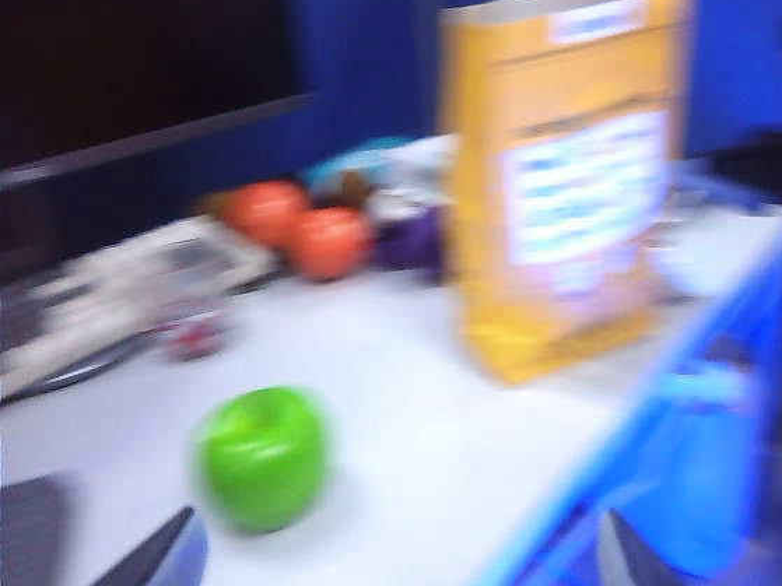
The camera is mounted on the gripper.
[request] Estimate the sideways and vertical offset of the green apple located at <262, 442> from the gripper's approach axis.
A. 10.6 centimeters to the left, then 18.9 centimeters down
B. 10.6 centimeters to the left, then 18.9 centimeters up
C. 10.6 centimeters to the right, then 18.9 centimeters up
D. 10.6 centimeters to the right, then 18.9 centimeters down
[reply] A.
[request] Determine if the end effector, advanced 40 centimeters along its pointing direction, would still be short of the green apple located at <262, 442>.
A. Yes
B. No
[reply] B.
